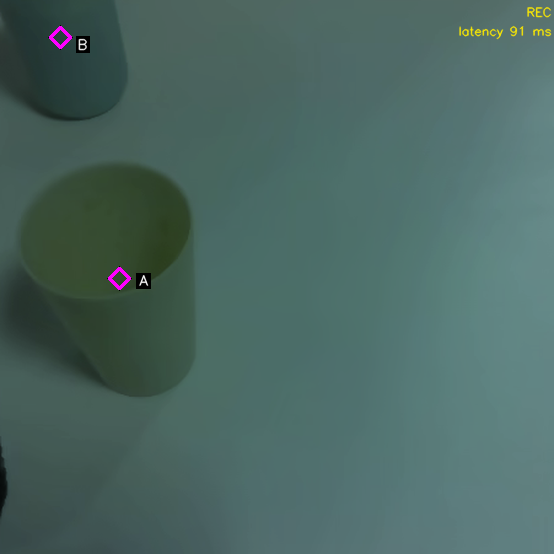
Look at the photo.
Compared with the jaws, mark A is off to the left.
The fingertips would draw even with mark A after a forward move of 25.8 centimeters.
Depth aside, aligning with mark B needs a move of 13.2 centimeters to the left and 2.3 centimeters up.
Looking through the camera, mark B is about 44.8 centimeters away.
